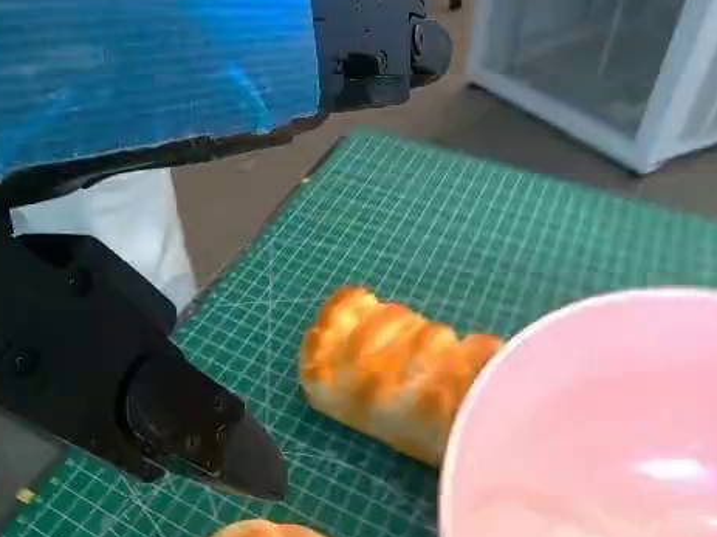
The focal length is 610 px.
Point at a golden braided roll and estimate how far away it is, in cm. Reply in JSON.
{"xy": [384, 370], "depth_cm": 27.0}
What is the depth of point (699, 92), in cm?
140.4
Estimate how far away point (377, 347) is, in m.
0.277
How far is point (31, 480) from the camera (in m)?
0.278
